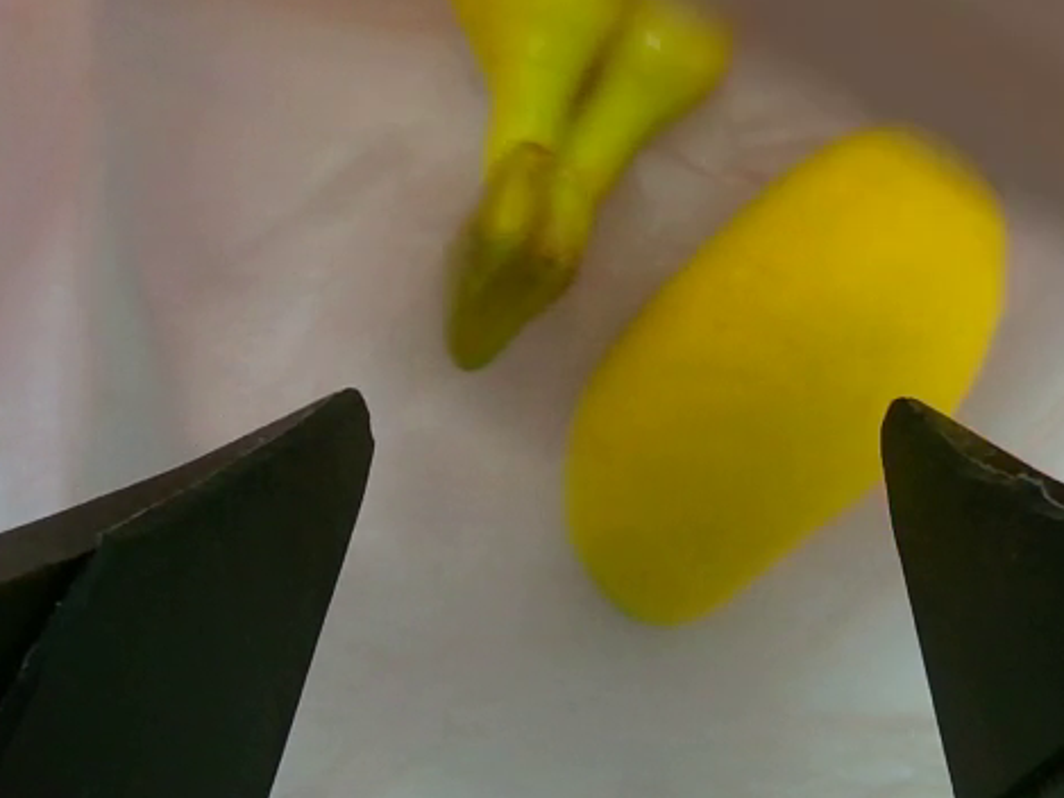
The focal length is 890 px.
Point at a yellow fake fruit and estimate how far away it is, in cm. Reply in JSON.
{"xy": [845, 298], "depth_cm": 19.1}
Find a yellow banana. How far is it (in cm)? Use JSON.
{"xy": [593, 57], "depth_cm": 19.7}
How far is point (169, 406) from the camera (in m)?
0.223
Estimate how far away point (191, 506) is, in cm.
9.5
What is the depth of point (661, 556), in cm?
19.6
